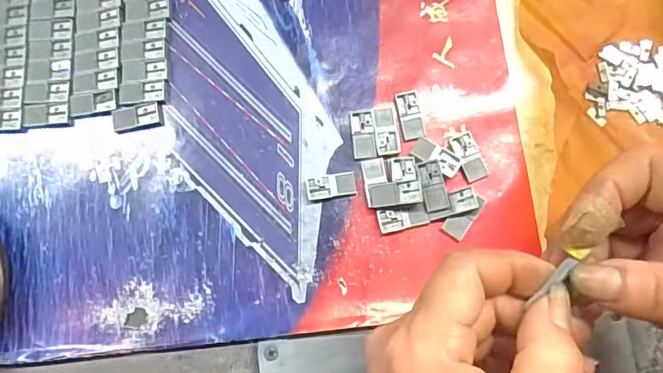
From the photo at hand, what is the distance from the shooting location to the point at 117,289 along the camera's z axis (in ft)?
0.921

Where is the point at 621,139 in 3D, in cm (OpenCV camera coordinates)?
(16.9, -2.7, 29.3)

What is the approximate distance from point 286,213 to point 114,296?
10.6 cm

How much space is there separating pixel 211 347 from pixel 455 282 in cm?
15.2

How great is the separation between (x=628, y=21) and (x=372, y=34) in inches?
6.15

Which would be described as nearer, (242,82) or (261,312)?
(261,312)

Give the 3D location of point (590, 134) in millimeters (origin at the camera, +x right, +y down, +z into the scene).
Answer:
(140, -28, 271)

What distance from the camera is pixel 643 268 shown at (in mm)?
183

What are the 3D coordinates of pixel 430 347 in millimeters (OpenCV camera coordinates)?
(33, 54, 169)

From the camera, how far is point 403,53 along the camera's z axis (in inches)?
12.05

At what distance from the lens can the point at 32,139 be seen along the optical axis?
0.984ft

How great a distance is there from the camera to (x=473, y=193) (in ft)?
0.912

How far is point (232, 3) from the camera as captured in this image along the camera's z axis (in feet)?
1.027

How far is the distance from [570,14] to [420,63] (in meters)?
0.096

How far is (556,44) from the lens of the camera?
0.300 meters

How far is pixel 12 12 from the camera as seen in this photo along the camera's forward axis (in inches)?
12.33

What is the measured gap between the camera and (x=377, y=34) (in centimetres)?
30.9

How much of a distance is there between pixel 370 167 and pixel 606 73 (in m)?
0.152

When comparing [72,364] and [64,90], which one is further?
[64,90]

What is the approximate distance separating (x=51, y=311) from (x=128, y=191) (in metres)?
0.078
